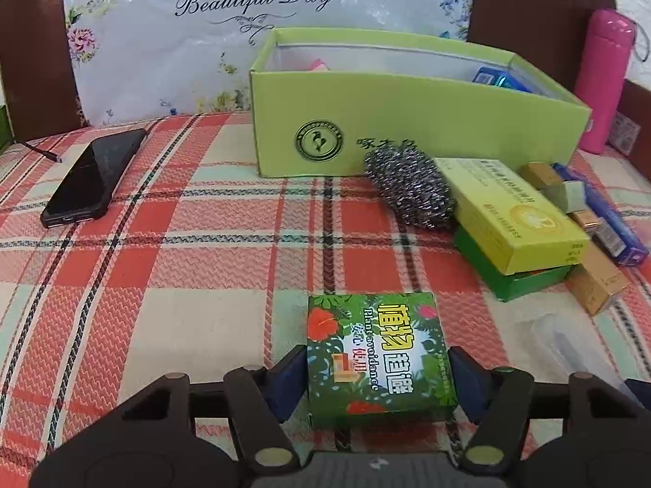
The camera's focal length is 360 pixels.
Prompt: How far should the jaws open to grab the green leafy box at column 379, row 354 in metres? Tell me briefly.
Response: Probably around 0.056 m.

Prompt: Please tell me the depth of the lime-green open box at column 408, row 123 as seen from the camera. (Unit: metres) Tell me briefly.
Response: Estimated at 0.249 m.

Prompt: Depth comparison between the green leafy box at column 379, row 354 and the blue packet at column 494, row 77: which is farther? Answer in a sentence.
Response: The blue packet sits farther back.

